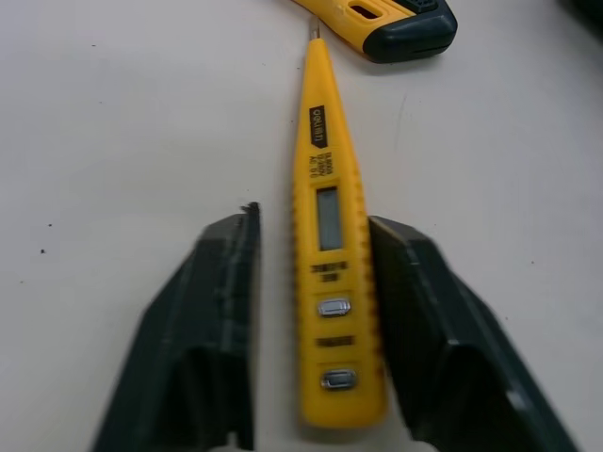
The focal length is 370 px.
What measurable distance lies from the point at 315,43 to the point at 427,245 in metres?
0.079

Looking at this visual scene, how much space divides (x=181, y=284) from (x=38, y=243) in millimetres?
51

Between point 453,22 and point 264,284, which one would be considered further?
point 453,22

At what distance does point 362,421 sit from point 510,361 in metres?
0.030

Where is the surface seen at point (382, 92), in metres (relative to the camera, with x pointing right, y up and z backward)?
(0.026, 0.042, -0.118)

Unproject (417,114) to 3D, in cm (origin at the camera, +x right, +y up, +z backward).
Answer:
(3.6, 3.4, -11.4)

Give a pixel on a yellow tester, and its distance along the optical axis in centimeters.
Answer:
[325,235], 9.5 centimeters

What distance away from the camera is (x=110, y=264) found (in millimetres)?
91

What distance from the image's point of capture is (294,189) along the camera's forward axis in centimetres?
10.0

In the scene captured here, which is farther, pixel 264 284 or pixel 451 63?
pixel 451 63

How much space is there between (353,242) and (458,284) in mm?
28

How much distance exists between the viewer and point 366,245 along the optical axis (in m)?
0.091

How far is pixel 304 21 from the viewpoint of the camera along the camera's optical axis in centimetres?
13.6

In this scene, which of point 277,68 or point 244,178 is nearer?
point 244,178

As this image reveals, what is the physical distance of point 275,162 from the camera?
0.102 metres

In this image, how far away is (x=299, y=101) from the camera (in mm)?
114

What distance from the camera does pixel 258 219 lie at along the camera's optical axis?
0.306ft

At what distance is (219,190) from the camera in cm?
9.9
